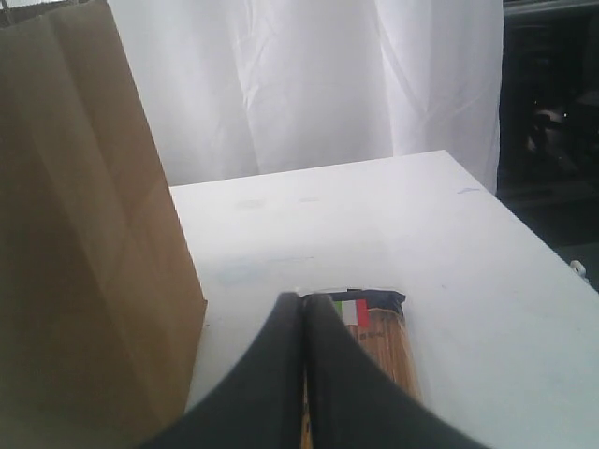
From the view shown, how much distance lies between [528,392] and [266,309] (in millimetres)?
219

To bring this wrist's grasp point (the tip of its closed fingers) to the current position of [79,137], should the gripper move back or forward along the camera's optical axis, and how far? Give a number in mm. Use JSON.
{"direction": "forward", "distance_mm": 113}

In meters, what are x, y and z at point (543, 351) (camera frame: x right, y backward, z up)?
(0.180, -0.342, -0.107)

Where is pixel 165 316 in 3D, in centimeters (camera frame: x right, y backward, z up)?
(-9.3, -32.6, -7.8)

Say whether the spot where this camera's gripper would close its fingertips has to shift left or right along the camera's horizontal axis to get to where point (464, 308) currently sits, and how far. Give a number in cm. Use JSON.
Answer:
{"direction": "right", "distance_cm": 14.1}

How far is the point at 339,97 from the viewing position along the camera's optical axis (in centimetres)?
76.7

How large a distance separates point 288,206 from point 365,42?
29.8 centimetres

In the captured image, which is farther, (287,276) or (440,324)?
(287,276)

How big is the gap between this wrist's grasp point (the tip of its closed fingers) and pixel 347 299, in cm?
28.5

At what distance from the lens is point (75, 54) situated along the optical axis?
23.8 centimetres

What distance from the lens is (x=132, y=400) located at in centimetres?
27.1

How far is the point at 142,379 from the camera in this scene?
276 mm

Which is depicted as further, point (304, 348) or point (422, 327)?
point (422, 327)

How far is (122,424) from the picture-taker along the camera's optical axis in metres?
0.270

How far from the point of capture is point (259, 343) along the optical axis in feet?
0.288

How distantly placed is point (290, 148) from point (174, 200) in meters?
0.233

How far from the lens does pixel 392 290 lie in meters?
0.432

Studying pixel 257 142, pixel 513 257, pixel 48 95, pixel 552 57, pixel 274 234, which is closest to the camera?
pixel 48 95

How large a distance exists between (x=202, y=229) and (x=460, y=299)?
328 millimetres

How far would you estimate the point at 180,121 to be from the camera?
0.811 meters

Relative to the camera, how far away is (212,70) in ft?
2.503

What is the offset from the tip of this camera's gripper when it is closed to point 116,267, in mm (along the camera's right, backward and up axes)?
(-103, -139, -1)

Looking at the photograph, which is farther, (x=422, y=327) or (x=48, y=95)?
(x=422, y=327)

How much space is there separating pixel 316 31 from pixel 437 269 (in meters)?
0.442

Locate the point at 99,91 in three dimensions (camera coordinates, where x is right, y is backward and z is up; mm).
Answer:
(-111, -261, 64)

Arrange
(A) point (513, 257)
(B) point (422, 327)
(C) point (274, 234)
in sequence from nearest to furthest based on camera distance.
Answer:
(B) point (422, 327) < (A) point (513, 257) < (C) point (274, 234)

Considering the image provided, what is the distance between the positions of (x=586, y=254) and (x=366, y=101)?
1.048m
